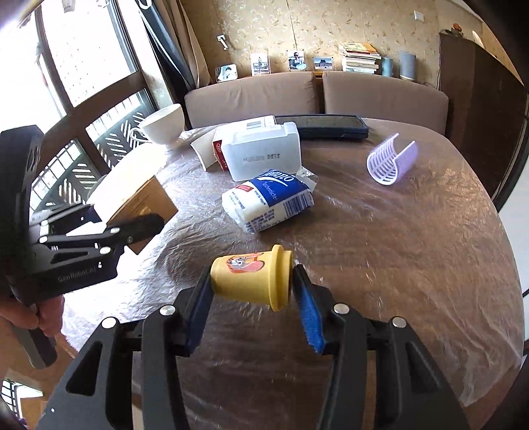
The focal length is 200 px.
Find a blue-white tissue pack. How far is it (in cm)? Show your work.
Position in the image: (268, 205)
Edges: (230, 217), (304, 182)
Apparent span = sqrt((304 - 230)^2 + (217 - 182)^2) = 82 px
True span ≈ 6.9 cm
Distance = focal length * true span / apparent span = 200 * 6.9 / 82 = 16.8 cm
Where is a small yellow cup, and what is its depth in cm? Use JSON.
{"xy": [253, 278], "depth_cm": 10.2}
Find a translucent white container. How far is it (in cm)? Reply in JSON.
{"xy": [265, 155], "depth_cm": 20.4}
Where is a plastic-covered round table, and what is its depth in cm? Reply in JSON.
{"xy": [396, 247], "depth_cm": 13.8}
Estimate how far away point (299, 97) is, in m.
1.08
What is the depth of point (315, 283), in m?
0.14
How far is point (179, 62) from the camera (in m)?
1.00
